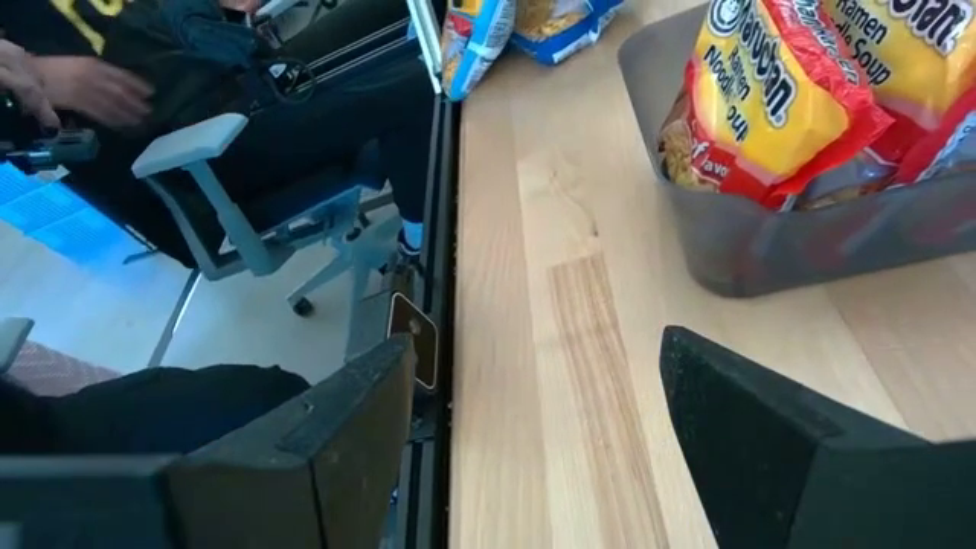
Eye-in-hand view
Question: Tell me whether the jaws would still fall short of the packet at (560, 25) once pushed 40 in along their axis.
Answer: nope

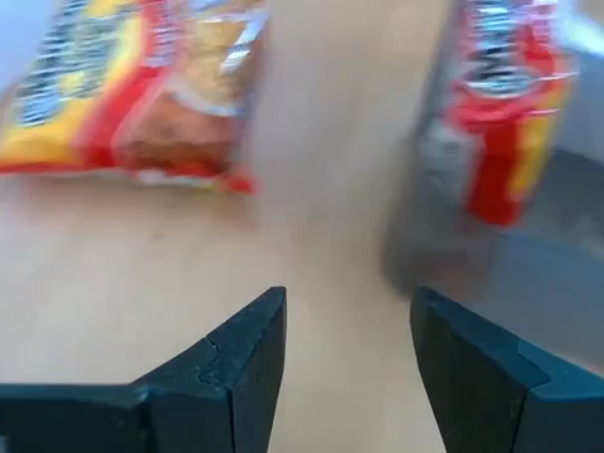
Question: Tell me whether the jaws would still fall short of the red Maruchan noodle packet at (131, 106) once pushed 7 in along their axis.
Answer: nope

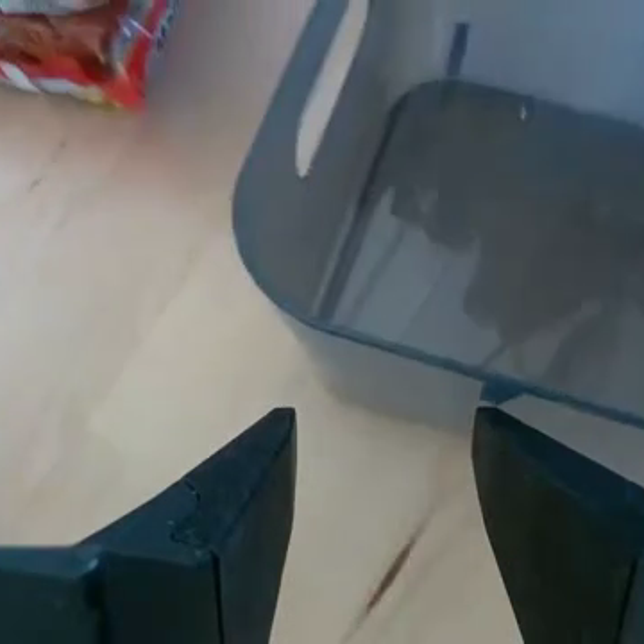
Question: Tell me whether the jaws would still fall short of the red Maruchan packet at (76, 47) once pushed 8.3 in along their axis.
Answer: nope

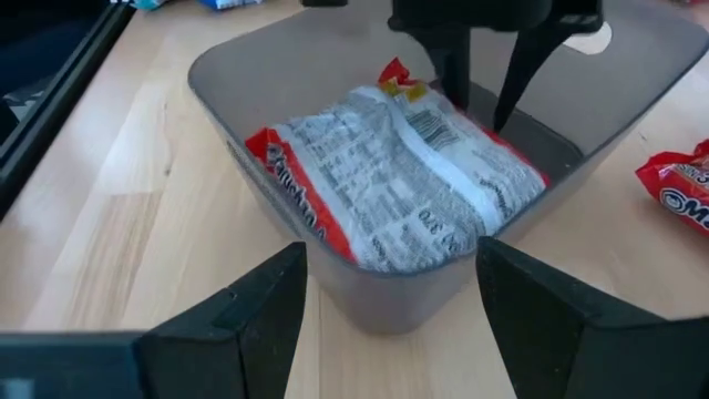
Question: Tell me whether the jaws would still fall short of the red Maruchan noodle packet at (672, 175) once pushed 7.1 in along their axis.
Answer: nope

